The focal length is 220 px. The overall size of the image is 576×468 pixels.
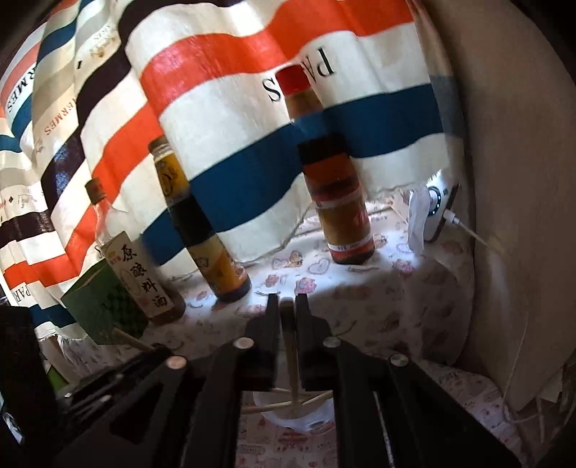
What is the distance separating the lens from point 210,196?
0.665 ft

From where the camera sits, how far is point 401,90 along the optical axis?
0.588 feet

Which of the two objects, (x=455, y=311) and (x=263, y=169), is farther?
(x=455, y=311)

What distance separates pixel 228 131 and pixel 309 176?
109 millimetres

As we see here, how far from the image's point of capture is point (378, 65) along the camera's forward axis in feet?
0.54

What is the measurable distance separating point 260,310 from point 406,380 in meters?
0.23

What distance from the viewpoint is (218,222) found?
218mm

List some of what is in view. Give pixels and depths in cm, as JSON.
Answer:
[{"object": "heart-printed cloth", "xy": [388, 298], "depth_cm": 25.0}, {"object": "white cup", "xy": [295, 414], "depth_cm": 16.5}, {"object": "green checkered box", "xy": [103, 305], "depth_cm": 24.3}]

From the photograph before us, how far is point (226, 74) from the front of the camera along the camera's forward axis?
6.43 inches

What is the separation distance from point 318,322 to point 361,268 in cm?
18.3

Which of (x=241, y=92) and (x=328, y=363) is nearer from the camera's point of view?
(x=328, y=363)

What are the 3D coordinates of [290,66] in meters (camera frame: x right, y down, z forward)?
(0.005, -0.200, 0.190)

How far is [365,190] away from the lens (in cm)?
24.0

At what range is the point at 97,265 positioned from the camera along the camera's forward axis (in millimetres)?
360

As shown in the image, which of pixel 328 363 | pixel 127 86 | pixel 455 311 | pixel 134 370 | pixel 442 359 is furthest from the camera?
pixel 442 359

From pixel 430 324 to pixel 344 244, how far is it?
7.81 inches

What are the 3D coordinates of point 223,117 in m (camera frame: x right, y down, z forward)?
(-0.057, -0.114, 0.172)

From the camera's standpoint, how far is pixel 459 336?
0.26m
